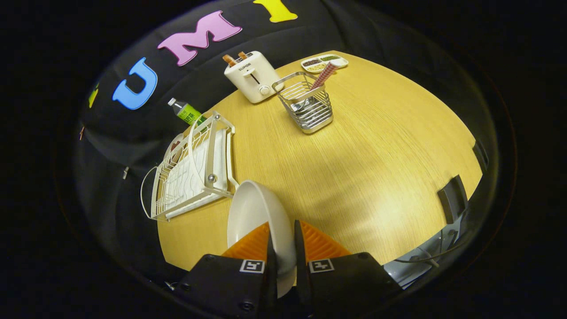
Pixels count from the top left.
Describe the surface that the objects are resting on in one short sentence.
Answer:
The objects rest on a light wood-grain tabletop.
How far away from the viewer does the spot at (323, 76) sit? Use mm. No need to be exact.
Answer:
about 156 mm
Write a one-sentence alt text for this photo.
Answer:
Fisheye view of a gripper at a white bowl on a table with kitchen items, in front of a dark backdrop with colorful letters.
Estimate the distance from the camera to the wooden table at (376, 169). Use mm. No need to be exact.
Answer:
about 187 mm
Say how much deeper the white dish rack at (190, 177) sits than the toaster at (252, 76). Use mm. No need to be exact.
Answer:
about 75 mm
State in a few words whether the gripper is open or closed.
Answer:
Nearly closed, gripping a white bowl
